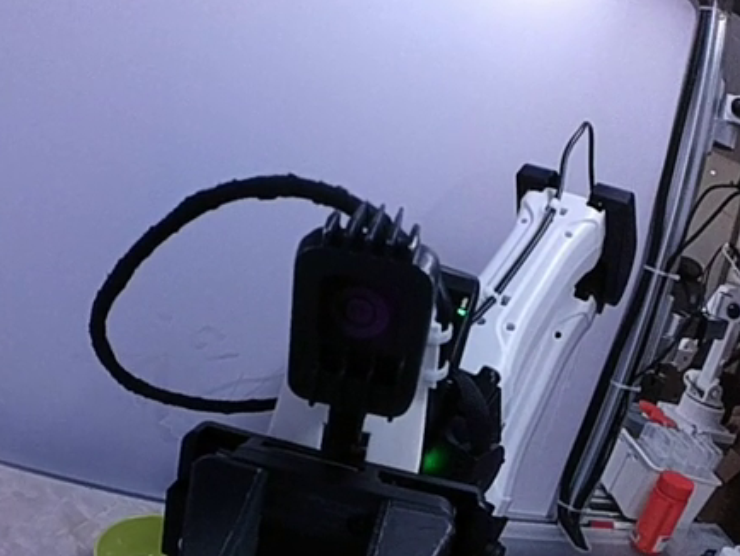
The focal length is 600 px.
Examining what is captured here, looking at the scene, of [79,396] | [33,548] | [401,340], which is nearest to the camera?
[401,340]

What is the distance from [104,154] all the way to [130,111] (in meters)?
0.052

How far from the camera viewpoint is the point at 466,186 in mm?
638

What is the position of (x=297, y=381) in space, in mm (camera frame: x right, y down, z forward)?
(-19, 28, 159)

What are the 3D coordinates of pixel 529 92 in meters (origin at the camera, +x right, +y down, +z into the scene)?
(0.175, -0.202, 0.624)

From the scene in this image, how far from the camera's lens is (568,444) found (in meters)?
0.731

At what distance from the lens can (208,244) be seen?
0.615 meters

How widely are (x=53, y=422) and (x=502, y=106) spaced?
0.626 meters

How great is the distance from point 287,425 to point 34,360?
0.556 metres

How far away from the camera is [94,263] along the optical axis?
0.601 m

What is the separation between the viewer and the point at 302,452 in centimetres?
18.3

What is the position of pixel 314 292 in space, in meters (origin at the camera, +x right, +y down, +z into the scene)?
(-0.014, 0.004, 0.147)

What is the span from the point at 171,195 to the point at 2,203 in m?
0.197

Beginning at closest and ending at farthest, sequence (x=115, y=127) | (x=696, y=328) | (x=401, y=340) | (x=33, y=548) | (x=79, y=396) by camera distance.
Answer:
(x=401, y=340) < (x=33, y=548) < (x=115, y=127) < (x=79, y=396) < (x=696, y=328)

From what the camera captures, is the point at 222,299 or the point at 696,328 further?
the point at 696,328

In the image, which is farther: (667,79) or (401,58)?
(667,79)

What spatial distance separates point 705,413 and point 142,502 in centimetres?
114.7

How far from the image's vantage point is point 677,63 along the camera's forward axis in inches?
25.14

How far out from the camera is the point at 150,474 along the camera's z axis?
2.172 feet

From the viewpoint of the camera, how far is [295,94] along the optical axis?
0.593 metres

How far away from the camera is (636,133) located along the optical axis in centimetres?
65.1

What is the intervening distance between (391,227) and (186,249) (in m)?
0.506

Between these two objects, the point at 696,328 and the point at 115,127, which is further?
the point at 696,328
